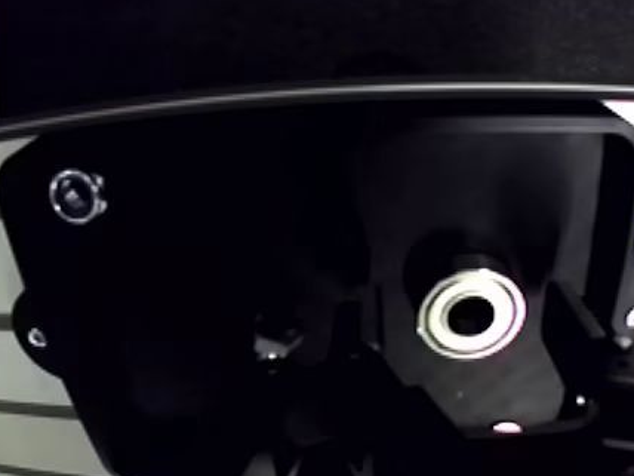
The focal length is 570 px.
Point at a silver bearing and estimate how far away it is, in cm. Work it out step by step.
Position in the image: (477, 289)
Edges: (435, 351), (508, 278)
Apparent span = √((508 - 435)² + (351 - 278)²) = 103 px
True span ≈ 3.4 cm
Distance = focal length · true span / apparent span = 570 · 3.4 / 103 = 18.8 cm
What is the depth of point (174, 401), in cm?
20.2
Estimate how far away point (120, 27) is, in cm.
14.9
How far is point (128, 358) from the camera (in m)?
0.190
